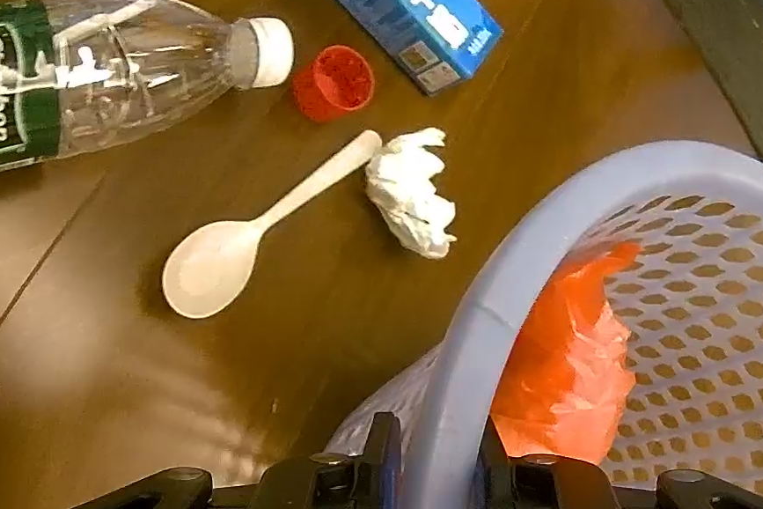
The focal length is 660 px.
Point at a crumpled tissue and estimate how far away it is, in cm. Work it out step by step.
Location: (414, 193)
Edge pixels: (401, 136), (418, 254)
Apparent size = √((418 − 401)² + (254 − 136)²) = 119 px
True size ≈ 6.2 cm
Distance = focal length × true size ÷ apparent size = 660 × 6.2 ÷ 119 = 34.4 cm
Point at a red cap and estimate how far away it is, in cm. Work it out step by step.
Location: (334, 83)
Edge pixels: (294, 102), (370, 65)
Apparent size = √((370 − 294)² + (102 − 65)²) = 85 px
True size ≈ 4.3 cm
Distance = focal length × true size ÷ apparent size = 660 × 4.3 ÷ 85 = 33.4 cm
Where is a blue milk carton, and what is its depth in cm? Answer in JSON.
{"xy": [400, 3], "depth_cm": 33.0}
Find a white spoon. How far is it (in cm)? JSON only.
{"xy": [251, 237], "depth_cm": 29.5}
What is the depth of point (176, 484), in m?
0.080
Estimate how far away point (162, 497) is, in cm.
7.6
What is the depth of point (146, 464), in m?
0.255
